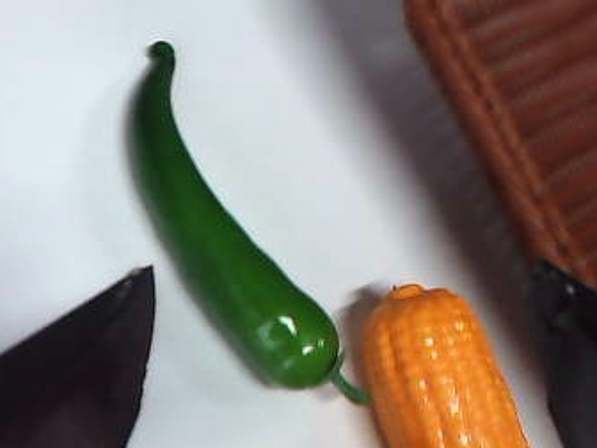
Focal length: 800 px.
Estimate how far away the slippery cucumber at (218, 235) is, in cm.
33.8
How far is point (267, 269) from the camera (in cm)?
31.5
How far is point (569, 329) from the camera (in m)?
0.112
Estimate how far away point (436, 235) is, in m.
0.402
